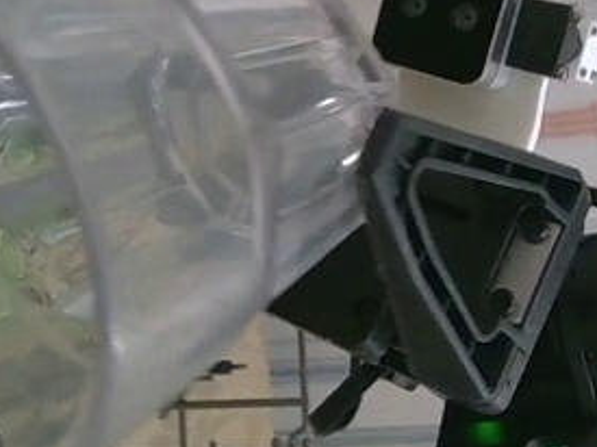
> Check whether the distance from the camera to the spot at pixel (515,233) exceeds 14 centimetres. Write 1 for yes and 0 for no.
1
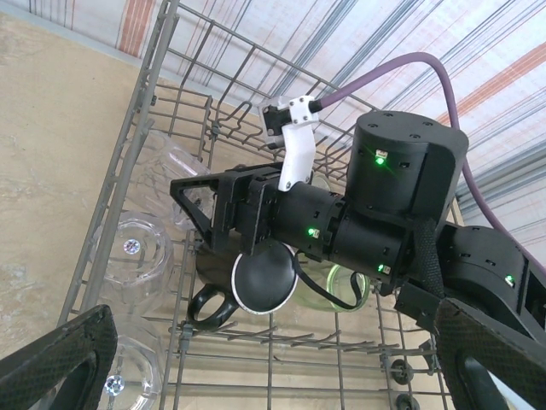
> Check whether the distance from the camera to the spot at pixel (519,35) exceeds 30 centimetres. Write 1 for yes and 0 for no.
1
